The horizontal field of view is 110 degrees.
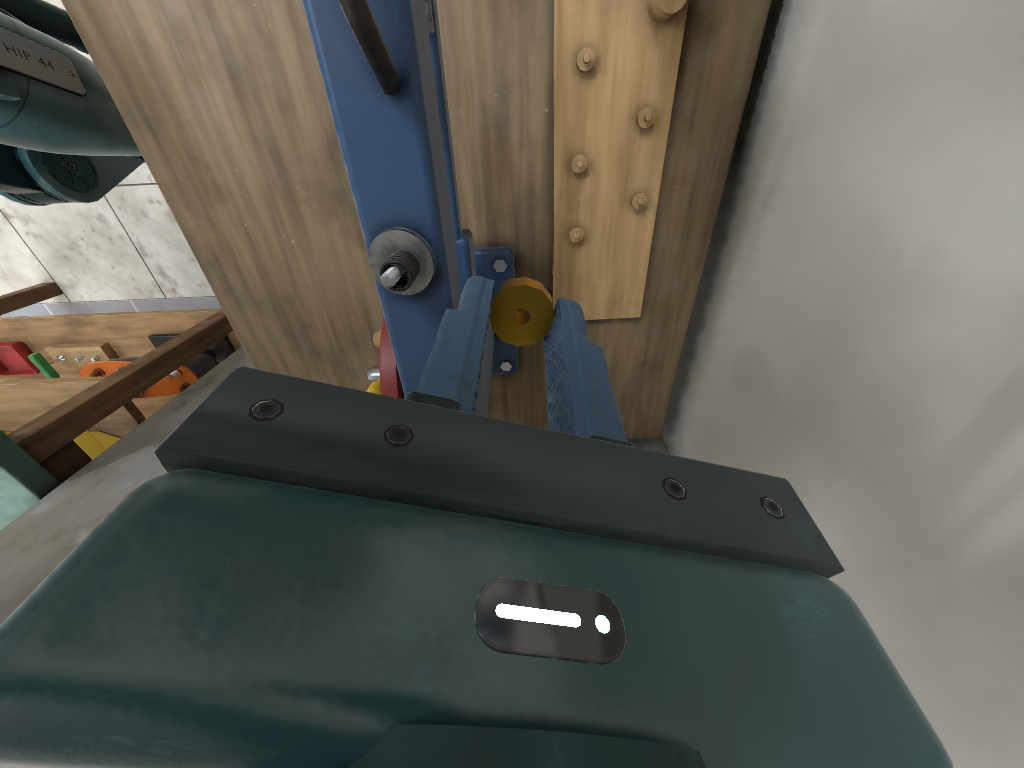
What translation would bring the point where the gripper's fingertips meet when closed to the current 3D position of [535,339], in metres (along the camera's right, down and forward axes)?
(0.006, 0.013, -0.003)

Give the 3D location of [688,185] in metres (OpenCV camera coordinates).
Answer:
(0.169, -0.190, 0.344)

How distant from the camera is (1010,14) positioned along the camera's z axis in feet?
0.511

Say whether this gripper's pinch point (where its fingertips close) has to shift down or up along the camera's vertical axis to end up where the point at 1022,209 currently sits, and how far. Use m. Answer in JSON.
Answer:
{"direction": "up", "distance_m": 0.044}

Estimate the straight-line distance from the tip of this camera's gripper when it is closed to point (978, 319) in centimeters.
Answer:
21.7

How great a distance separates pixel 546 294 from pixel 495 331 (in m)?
0.025

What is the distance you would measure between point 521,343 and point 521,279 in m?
0.025

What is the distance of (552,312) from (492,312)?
2.3 centimetres

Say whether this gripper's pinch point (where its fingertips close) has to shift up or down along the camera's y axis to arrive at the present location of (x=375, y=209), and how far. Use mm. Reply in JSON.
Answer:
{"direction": "up", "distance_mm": 47}

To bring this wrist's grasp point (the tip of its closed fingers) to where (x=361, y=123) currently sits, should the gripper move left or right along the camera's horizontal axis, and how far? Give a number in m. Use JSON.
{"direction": "left", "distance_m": 0.063}

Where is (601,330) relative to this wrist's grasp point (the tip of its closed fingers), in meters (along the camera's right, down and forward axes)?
(0.103, -0.033, 0.280)

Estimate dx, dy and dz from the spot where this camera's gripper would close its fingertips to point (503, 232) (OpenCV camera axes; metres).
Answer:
(-0.012, -0.124, 0.219)

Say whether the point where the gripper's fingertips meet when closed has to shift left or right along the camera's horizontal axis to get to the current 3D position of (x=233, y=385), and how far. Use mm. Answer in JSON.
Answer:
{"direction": "left", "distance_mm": 49}

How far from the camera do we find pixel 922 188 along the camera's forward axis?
7.54 inches

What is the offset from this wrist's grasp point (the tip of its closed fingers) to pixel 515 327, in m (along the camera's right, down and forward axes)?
(-0.002, 0.008, -0.006)

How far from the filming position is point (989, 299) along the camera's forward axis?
16.6 cm

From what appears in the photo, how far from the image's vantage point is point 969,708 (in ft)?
0.585

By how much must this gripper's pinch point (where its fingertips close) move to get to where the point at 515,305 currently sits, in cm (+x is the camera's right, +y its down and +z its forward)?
(-0.2, 0.1, -1.1)

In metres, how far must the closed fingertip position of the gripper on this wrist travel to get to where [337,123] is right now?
0.104

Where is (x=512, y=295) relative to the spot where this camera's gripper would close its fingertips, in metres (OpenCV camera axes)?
(-0.003, -0.002, -0.014)
